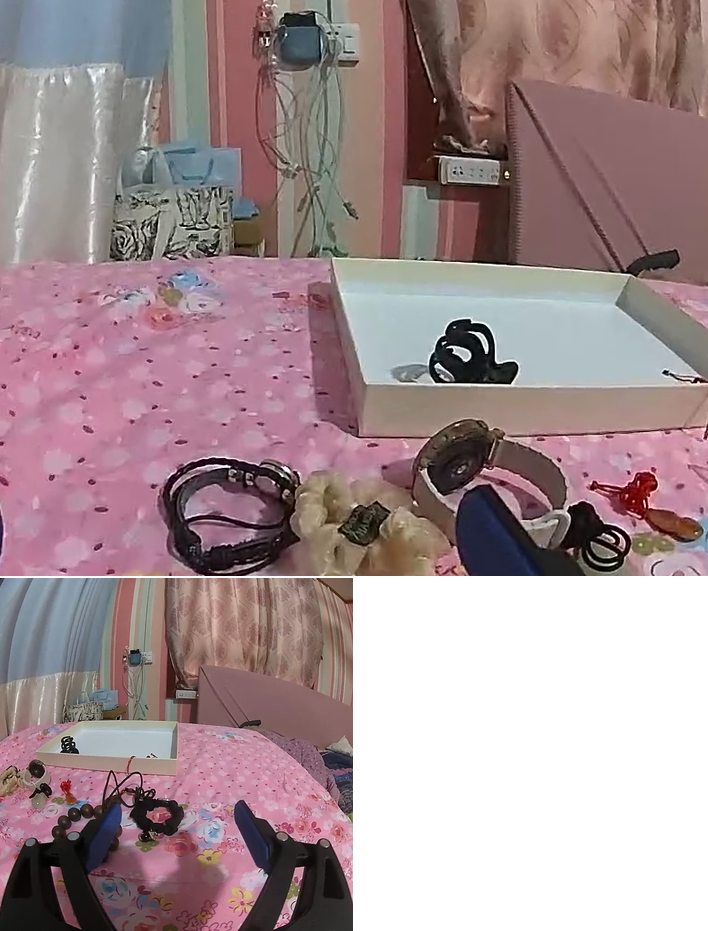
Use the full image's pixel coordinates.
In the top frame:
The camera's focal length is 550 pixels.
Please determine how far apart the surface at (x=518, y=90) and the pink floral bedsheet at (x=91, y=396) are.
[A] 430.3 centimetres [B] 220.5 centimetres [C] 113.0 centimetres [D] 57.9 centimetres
[C]
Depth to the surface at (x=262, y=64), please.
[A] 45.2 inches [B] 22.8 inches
[A]
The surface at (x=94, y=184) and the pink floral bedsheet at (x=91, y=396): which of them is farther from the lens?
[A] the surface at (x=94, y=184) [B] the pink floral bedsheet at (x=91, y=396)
[A]
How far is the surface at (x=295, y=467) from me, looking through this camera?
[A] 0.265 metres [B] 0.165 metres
[A]
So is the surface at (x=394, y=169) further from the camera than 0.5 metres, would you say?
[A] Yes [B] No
[A]
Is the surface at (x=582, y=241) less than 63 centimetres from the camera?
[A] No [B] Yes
[A]
